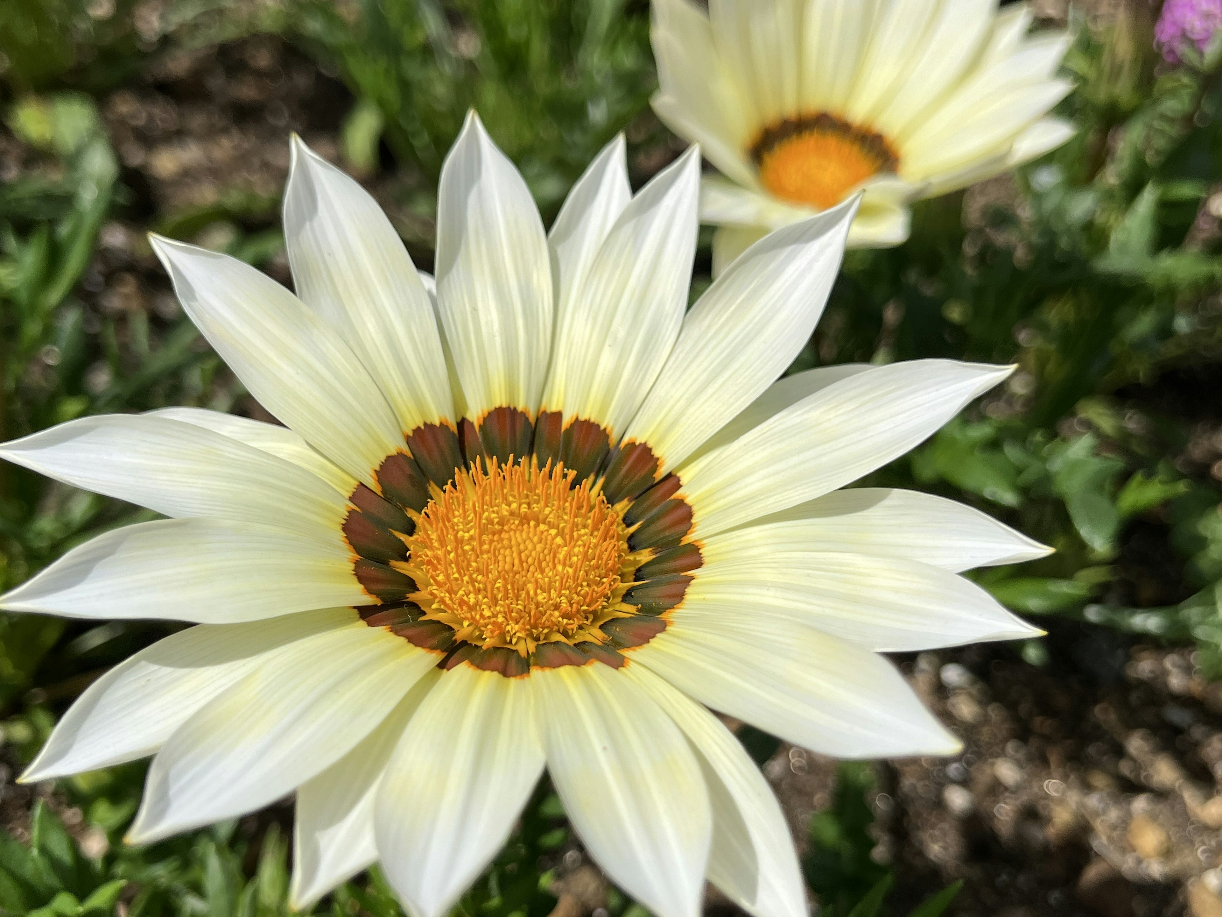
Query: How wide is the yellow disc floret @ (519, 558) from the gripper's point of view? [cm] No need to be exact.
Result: 2
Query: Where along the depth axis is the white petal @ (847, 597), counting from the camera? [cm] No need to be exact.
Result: 11
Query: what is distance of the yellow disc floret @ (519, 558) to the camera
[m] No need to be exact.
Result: 0.13
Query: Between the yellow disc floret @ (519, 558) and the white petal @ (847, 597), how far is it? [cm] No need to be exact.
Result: 3
